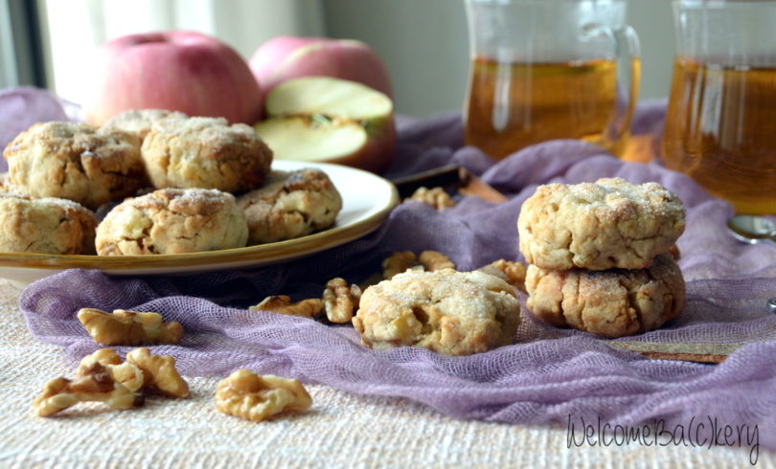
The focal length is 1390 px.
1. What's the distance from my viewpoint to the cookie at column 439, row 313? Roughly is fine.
42 centimeters.
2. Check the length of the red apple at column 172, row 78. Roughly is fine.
8 centimeters.
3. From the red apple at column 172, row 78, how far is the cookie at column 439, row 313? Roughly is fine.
30 centimeters.
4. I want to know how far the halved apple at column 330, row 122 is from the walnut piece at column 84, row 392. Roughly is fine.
34 centimeters.
